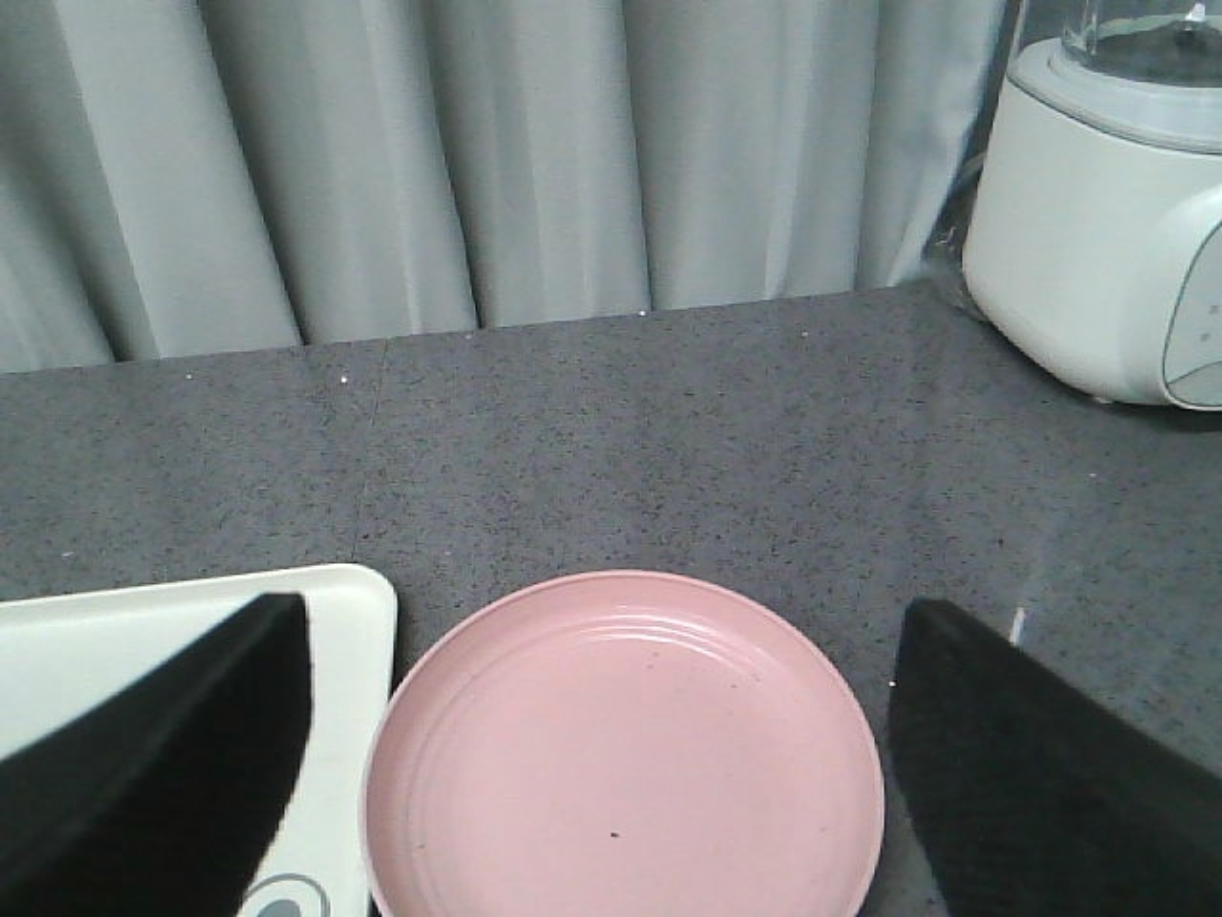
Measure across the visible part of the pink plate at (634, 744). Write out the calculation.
Real size ≈ 19.7 cm
Opposite edges: (375, 744), (873, 744)
Size in the image = 873 - 375 = 498 px
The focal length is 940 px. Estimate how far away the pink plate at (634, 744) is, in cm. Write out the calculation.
Distance from the camera = focal length × real size / size in the image = 940 × 19.7 / 498 = 37.2 cm
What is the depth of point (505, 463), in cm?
56.9
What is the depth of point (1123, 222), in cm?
50.1
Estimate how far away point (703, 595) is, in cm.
43.9
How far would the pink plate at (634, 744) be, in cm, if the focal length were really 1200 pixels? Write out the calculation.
Distance from the camera = focal length × real size / size in the image = 1200 × 19.7 / 498 = 47.5 cm
